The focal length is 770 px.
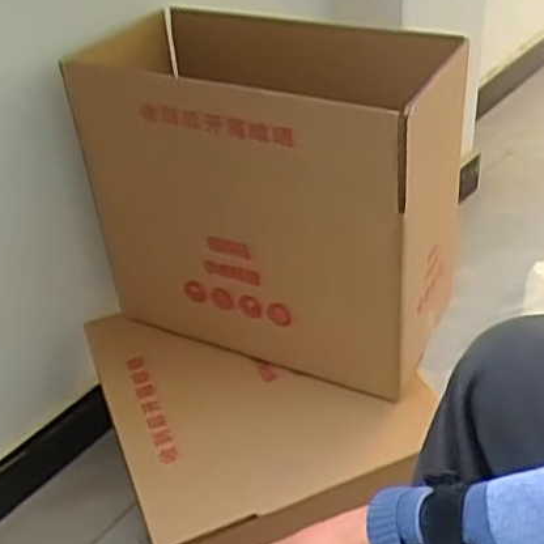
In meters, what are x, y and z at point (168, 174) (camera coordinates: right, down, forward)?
(-0.105, -0.098, 0.780)

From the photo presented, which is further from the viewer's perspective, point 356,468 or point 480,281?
point 480,281

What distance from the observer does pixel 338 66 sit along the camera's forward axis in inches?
33.78

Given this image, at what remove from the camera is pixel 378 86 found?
2.871 ft

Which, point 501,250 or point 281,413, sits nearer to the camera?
point 281,413

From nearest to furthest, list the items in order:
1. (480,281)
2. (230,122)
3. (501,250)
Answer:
(230,122)
(480,281)
(501,250)

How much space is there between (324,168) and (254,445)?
12.07 inches

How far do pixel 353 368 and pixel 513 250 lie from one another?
916 millimetres

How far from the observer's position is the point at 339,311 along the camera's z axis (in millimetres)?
786

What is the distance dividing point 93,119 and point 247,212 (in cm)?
18.3

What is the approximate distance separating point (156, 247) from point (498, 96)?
1493 mm

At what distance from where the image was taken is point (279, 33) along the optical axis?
854 millimetres

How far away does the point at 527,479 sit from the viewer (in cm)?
37.3

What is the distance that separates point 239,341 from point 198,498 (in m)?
0.190

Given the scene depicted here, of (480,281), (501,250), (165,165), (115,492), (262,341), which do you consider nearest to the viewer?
(165,165)

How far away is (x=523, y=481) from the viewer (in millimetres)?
371

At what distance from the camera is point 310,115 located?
0.641m

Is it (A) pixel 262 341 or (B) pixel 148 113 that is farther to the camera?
(A) pixel 262 341

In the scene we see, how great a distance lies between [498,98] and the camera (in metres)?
2.071

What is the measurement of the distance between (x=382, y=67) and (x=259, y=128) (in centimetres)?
22.1

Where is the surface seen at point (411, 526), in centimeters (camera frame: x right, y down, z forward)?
(7.1, 13.0, 38.8)

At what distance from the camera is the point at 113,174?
0.820m

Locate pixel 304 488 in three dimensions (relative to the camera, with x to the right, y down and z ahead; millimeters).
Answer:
(33, 221, 776)
